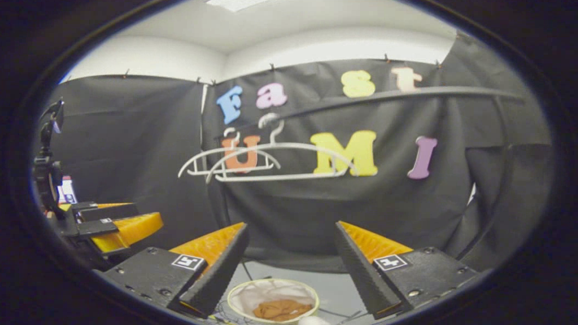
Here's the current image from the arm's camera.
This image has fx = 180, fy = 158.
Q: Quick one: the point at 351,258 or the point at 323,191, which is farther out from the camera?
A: point at 323,191
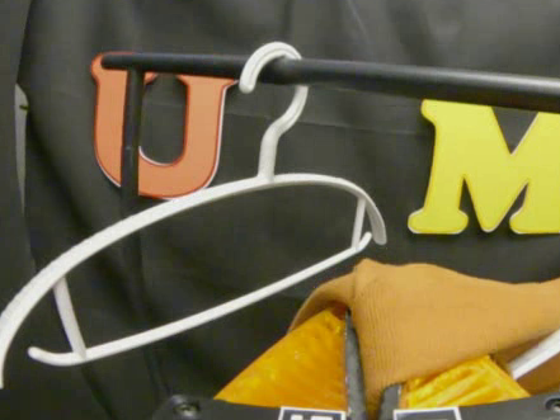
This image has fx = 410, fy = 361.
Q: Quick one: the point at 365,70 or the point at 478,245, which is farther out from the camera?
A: point at 478,245
